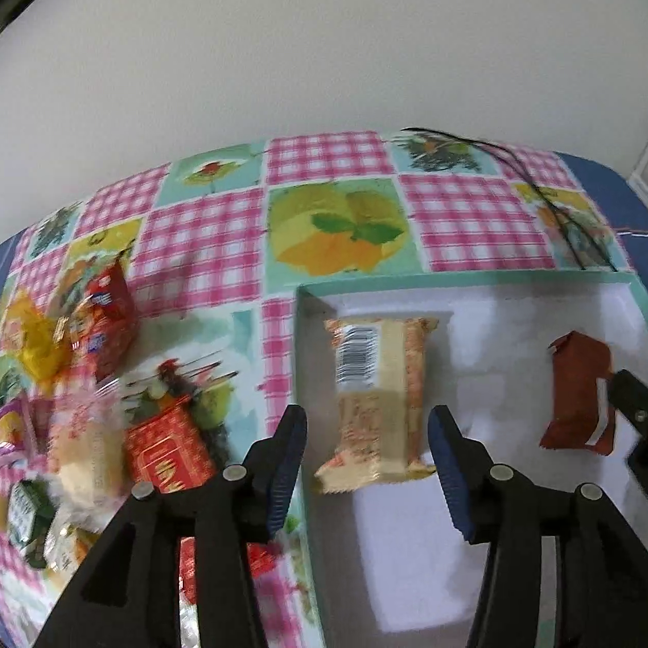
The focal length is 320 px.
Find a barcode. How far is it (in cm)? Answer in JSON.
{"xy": [356, 368], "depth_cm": 15.6}
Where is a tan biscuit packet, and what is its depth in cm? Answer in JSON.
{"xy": [379, 353], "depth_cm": 15.8}
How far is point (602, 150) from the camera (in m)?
0.354
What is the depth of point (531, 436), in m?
0.175
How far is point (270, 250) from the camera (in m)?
0.228
